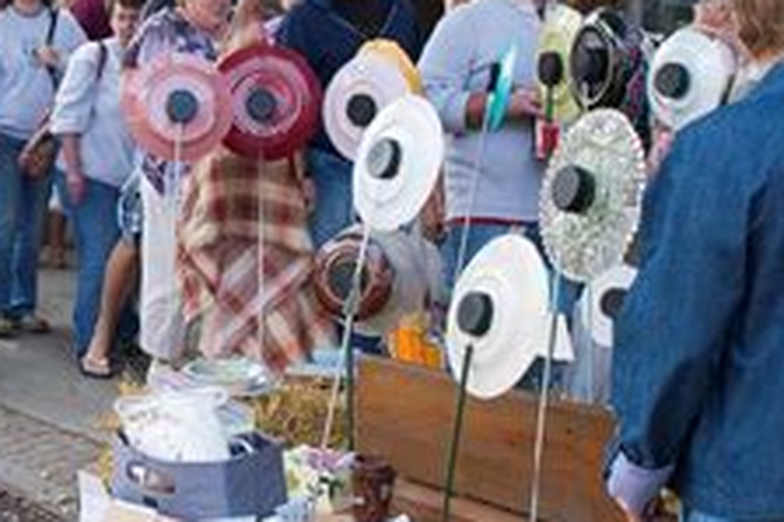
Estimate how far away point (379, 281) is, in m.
4.965
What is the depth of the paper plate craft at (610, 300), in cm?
472.3
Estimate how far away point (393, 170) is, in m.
4.410
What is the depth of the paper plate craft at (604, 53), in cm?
467.2
